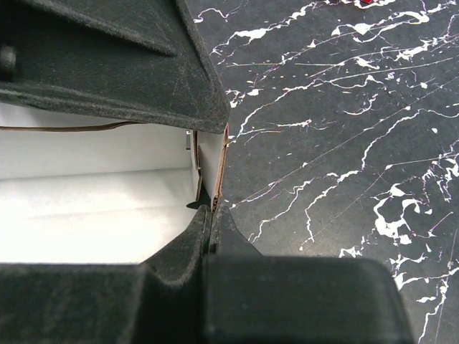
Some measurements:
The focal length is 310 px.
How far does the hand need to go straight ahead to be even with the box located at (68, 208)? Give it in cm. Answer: 1.7
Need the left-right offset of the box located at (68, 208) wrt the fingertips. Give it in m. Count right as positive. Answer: -0.083
